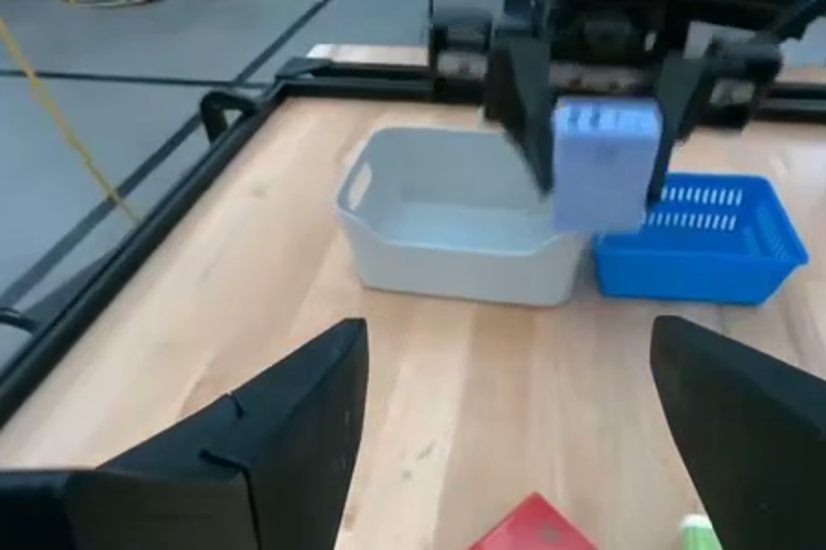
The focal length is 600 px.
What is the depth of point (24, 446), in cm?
38.4
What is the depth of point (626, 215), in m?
0.27
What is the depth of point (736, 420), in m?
0.08
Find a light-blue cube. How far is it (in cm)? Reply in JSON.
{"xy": [608, 127], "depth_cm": 25.9}
